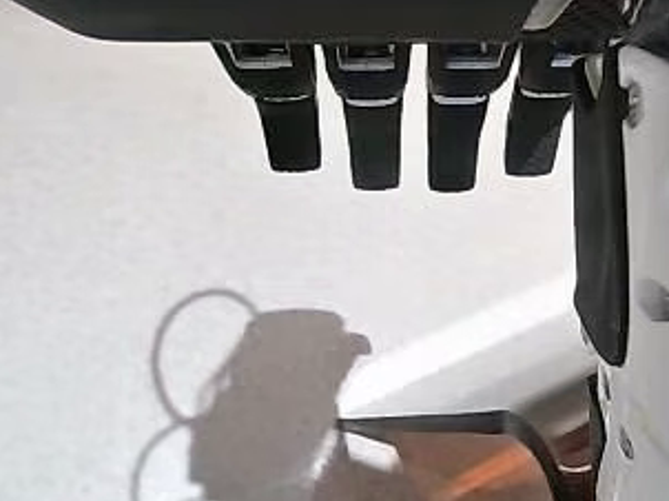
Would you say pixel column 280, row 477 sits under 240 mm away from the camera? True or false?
false
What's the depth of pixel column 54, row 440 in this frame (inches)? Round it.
Looks like 23 in.
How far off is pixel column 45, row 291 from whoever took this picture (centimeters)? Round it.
Roughly 63 cm from the viewpoint.
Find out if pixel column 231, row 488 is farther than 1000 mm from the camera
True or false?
false
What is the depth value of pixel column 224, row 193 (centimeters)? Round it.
It's 68 cm away.
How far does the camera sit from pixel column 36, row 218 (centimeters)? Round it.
The camera is 65 cm from pixel column 36, row 218.
